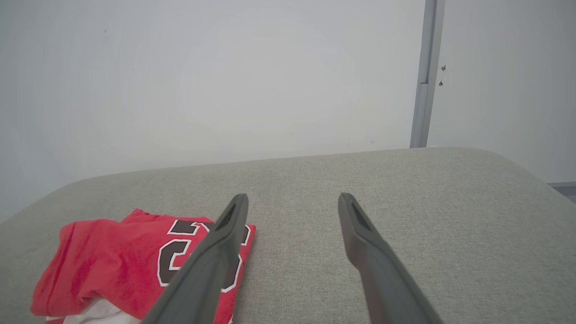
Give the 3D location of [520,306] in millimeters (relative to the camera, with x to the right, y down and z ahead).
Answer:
(194, 122, 171)

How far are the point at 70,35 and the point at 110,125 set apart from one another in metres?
0.26

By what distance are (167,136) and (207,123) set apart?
144mm

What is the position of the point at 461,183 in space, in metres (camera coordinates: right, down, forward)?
(0.255, 0.034, 0.318)

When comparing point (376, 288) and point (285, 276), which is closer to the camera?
point (376, 288)

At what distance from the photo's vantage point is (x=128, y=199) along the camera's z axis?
42.1cm

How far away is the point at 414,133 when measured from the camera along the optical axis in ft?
2.08

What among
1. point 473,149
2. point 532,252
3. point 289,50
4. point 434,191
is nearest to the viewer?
point 532,252

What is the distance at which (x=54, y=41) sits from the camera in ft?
1.82

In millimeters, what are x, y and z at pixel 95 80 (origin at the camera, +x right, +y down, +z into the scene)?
(-544, -226, 612)

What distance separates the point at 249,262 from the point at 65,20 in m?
0.75

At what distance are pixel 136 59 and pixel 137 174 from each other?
1.013 feet

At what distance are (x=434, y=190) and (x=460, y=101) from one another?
0.44 meters

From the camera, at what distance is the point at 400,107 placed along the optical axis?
1.926 feet

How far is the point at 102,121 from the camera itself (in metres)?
0.68

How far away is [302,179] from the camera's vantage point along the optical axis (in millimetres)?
379

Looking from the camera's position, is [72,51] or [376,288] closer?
[376,288]

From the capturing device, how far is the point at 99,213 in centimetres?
39.3

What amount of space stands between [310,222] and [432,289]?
140mm

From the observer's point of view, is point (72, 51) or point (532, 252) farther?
point (72, 51)

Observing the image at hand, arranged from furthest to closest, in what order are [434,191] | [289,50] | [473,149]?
[289,50] → [473,149] → [434,191]

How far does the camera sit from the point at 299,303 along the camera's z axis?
0.21 meters

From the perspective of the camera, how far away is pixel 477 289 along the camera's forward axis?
0.622 ft
